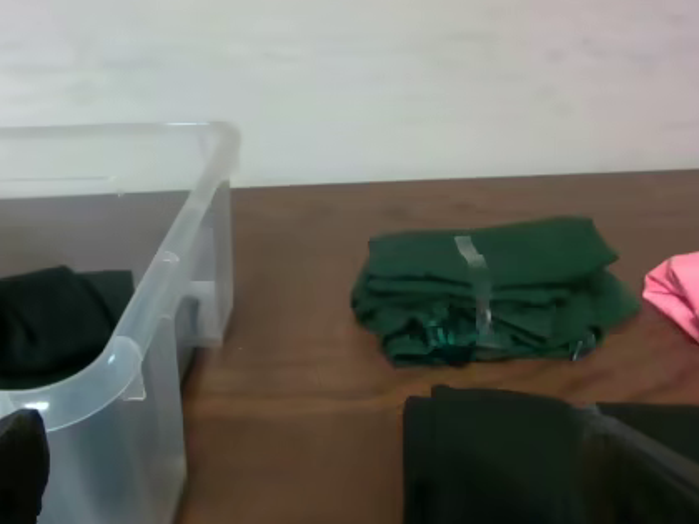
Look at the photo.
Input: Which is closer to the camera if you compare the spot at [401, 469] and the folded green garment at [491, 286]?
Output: The spot at [401, 469] is closer.
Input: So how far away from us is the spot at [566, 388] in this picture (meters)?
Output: It's 0.344 meters away.
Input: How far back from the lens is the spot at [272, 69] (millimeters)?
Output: About 560 millimeters from the camera.
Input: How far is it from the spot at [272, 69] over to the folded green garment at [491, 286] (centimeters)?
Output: About 34.6 centimeters.
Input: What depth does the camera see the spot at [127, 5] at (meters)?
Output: Around 0.515 meters.
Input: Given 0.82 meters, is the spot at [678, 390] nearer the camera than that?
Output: Yes.
